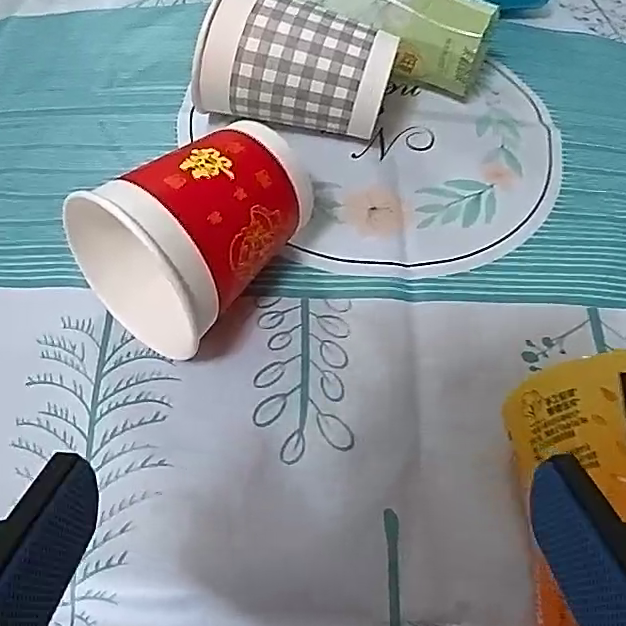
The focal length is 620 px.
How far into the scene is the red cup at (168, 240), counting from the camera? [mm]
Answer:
191 millimeters
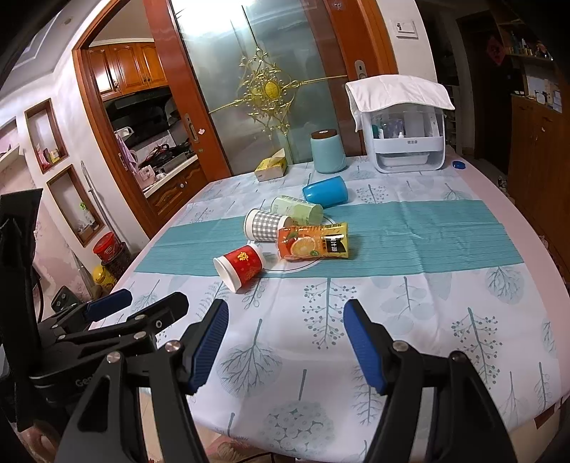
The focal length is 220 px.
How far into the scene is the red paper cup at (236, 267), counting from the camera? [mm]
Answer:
373 millimeters
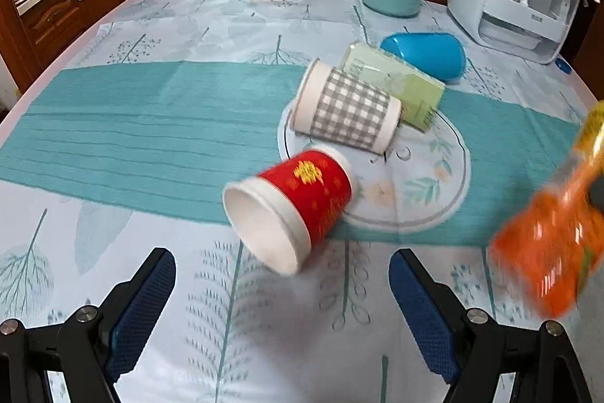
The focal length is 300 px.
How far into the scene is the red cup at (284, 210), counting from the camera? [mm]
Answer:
172 millimeters
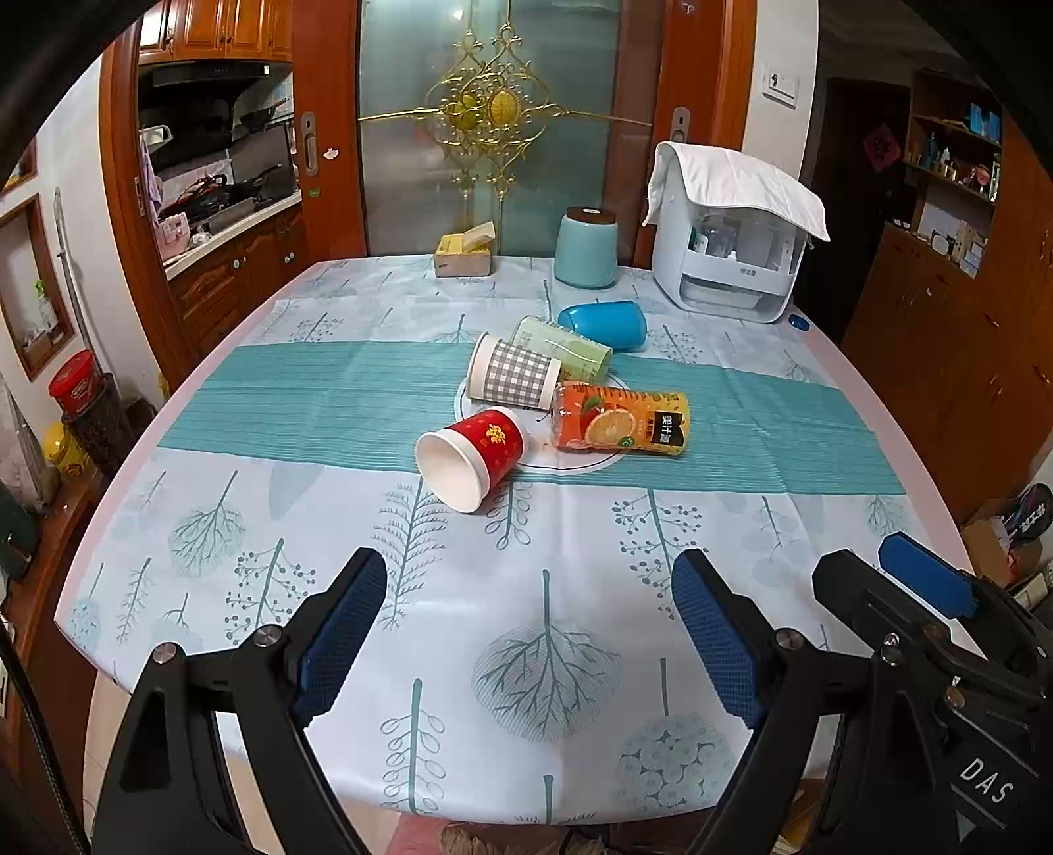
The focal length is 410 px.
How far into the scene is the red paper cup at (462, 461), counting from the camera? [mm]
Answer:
323 millimeters
